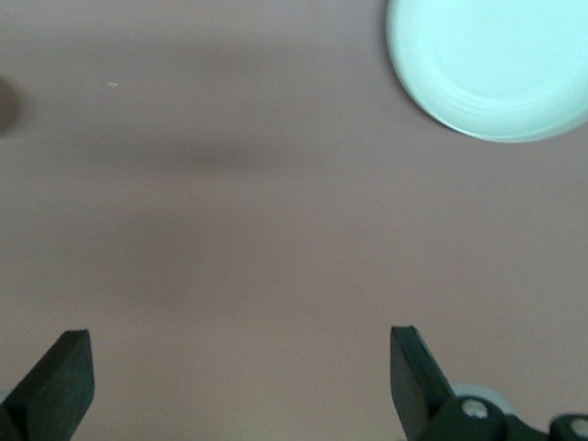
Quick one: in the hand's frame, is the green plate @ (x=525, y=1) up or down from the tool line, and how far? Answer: up by 16.4 cm
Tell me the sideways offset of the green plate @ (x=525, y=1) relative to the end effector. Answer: right by 24.7 cm
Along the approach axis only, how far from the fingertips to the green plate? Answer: 32.1 cm
